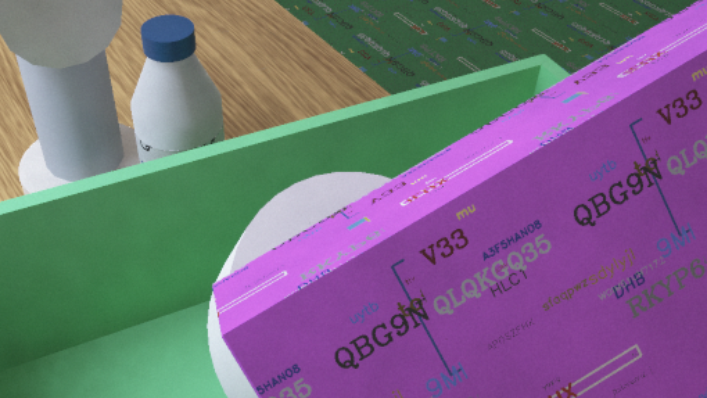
* **pixel (508, 90) depth:** 515 millimetres
* **distance from camera to pixel (474, 283):** 233 millimetres
* **depth reading for pixel (31, 151):** 561 millimetres
* **depth to pixel (459, 146):** 276 millimetres
